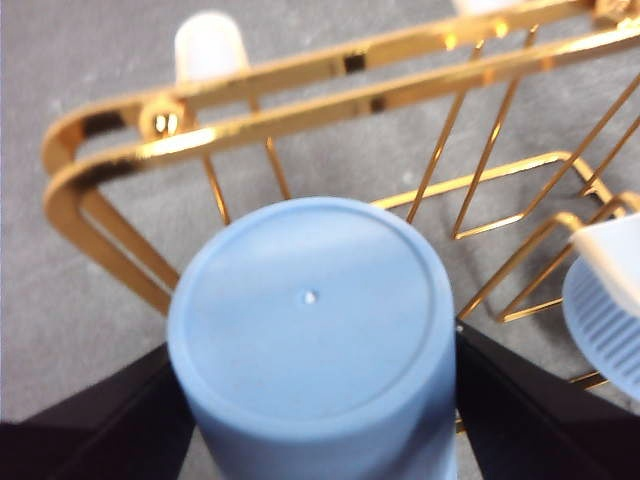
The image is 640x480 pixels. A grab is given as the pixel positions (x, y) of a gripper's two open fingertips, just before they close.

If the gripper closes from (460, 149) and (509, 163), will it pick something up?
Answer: Yes

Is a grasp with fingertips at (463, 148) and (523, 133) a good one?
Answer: Yes

